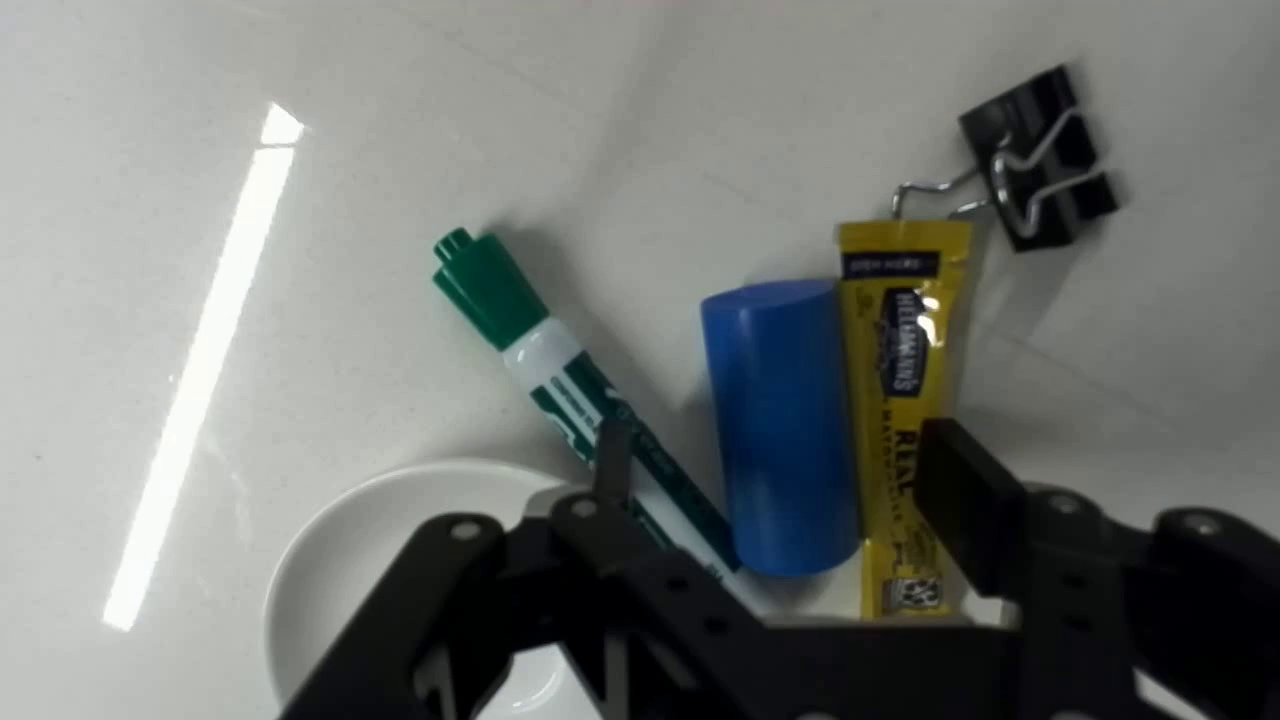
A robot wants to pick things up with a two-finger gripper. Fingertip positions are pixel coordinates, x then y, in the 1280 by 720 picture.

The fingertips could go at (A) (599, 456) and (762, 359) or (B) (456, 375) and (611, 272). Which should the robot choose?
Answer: B

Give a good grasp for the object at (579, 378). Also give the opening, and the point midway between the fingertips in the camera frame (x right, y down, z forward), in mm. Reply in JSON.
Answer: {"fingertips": [[474, 372], [595, 284]], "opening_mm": 38, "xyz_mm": [-27, -8, 175]}

